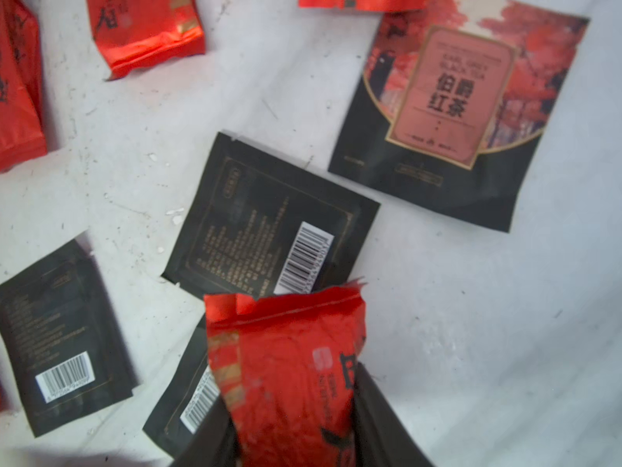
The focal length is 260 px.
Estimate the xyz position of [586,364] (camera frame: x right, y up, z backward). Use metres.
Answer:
(0.114, -0.051, -0.116)

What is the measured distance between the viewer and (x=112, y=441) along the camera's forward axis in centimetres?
14.5

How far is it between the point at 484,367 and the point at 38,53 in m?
0.29

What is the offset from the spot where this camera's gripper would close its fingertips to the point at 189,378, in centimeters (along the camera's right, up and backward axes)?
(-6.0, -2.3, -4.1)

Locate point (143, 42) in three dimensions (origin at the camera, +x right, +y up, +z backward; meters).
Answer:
(-0.085, 0.090, -0.126)

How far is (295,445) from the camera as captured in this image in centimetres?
6.8

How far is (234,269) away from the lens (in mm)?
132

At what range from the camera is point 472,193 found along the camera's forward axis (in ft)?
0.38

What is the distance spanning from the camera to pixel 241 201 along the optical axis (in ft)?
0.43

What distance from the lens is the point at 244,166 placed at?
0.431 feet

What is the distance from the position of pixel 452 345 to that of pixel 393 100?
10.6cm

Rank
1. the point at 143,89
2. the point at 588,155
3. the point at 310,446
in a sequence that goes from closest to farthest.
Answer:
1. the point at 310,446
2. the point at 588,155
3. the point at 143,89

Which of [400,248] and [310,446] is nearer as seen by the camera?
[310,446]

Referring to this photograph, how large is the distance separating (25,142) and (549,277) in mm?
273

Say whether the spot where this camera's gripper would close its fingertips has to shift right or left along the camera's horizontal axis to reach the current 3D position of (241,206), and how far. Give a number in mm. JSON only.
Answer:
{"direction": "left", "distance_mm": 31}

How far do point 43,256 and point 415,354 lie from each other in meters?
0.22

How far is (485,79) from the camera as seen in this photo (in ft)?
0.38

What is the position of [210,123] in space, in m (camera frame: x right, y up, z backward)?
(-0.054, 0.055, -0.136)

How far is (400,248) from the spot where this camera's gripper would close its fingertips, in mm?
69

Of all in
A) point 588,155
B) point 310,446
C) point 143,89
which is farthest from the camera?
point 143,89

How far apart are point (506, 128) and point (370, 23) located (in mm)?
76

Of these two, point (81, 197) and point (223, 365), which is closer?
point (223, 365)

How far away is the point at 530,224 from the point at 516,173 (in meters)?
0.02

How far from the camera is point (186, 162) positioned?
0.14 metres

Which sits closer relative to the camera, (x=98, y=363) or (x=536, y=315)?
(x=536, y=315)

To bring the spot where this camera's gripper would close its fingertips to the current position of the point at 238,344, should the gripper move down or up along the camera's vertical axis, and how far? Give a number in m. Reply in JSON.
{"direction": "up", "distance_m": 0.021}

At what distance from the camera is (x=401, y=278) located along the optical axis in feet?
0.41
